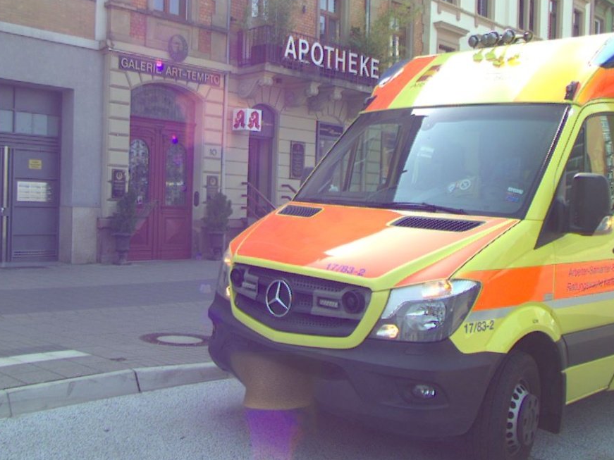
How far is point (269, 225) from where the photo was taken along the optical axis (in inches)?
181

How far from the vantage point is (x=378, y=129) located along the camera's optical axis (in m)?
5.29

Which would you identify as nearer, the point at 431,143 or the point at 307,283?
the point at 307,283

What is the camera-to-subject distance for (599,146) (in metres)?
5.16

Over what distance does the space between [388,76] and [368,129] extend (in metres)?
0.74

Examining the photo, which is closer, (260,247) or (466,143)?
(260,247)

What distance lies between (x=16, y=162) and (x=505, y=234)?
472 inches

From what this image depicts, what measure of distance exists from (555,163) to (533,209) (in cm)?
45

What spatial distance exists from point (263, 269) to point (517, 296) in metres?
1.40

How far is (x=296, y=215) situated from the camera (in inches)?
182

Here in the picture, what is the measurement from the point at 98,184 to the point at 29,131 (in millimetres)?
1785

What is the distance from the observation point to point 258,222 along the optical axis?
4872 millimetres

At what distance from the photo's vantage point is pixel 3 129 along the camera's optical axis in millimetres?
13326

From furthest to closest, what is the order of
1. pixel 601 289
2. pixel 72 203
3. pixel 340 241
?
1. pixel 72 203
2. pixel 601 289
3. pixel 340 241

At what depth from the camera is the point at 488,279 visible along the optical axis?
3842mm

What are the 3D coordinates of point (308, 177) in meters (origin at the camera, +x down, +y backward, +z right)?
(-0.38, -5.35, 0.00)

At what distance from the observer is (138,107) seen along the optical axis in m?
18.4

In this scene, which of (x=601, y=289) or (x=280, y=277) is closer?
(x=280, y=277)

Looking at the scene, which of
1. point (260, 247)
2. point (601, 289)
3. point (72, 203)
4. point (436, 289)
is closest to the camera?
point (436, 289)

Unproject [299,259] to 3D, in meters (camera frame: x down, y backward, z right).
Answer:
(0.16, -4.01, -0.05)

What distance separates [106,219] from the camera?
14437mm

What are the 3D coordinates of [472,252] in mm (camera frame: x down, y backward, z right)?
(111, -3834, 836)

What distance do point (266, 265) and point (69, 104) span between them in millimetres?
11296
